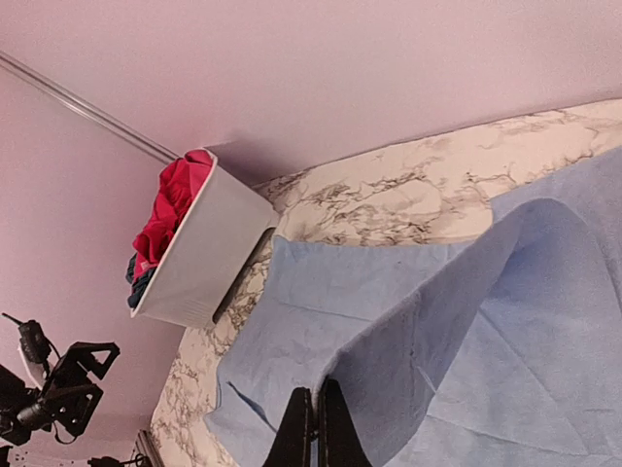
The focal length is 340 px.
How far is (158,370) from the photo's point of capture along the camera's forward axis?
797 mm

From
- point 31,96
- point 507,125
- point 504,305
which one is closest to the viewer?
point 504,305

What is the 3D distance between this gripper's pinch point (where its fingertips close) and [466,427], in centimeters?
21.8

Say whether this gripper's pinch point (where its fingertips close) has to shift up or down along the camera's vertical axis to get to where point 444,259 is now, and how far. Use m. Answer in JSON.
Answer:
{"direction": "up", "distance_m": 0.023}

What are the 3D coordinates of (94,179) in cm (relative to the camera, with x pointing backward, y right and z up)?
(-73.8, -53.3, 13.2)

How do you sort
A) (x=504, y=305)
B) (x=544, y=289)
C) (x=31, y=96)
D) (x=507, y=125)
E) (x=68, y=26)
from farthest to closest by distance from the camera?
(x=31, y=96)
(x=68, y=26)
(x=507, y=125)
(x=504, y=305)
(x=544, y=289)

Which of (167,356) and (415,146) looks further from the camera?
(167,356)

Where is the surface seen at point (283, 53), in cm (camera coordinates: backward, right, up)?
(-38.9, -2.5, 22.8)

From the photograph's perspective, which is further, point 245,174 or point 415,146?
point 245,174

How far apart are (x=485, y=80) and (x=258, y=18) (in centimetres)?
27.1

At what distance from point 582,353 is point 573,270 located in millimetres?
69

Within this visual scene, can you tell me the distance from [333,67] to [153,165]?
0.634 meters

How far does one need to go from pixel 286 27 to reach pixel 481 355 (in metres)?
0.400

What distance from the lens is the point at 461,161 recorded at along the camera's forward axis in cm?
36.3

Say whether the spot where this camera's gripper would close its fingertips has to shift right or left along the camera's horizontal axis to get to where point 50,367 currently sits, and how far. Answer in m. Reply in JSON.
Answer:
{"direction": "left", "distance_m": 0.352}

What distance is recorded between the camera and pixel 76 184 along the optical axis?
70.8 centimetres

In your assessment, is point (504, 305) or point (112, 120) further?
point (112, 120)

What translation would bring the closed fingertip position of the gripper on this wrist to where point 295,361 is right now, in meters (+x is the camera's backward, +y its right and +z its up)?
(-0.323, -0.010, -0.118)

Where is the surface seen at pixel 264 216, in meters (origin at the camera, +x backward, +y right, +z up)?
(-0.623, -0.071, 0.027)

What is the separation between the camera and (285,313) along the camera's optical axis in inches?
19.10

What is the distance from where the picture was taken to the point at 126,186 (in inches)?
31.06

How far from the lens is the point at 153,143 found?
815 mm

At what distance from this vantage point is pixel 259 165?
28.51 inches

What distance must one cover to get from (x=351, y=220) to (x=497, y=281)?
9.71 inches

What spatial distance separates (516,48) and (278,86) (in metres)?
0.322

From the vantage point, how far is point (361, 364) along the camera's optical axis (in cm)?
10.1

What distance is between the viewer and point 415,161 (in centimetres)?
42.5
